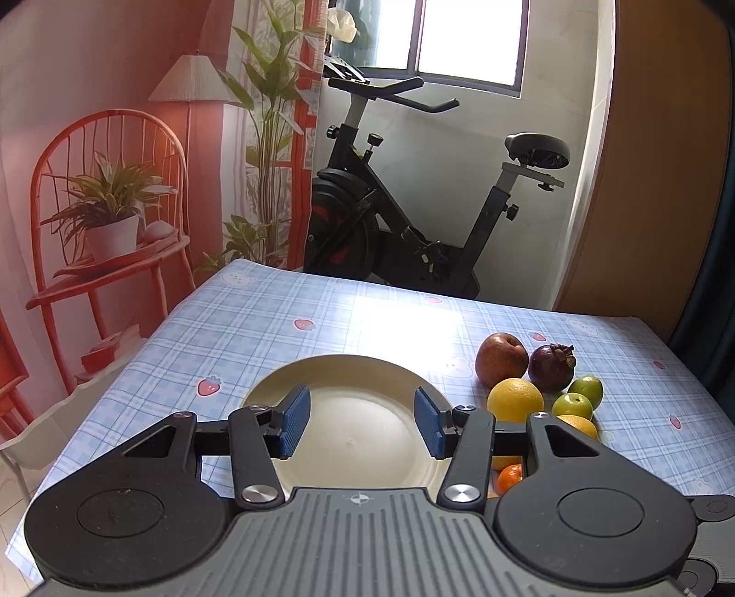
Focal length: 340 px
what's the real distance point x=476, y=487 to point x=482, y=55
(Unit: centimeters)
approximately 165.1 centimeters

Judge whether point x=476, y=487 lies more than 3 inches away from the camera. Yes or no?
no

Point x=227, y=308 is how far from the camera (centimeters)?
approximately 46.3 centimeters

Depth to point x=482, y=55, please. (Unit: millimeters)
approximately 1124 millimeters

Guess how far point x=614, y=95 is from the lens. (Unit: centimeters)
approximately 45.2 centimeters

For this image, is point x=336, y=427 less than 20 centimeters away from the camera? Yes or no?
no

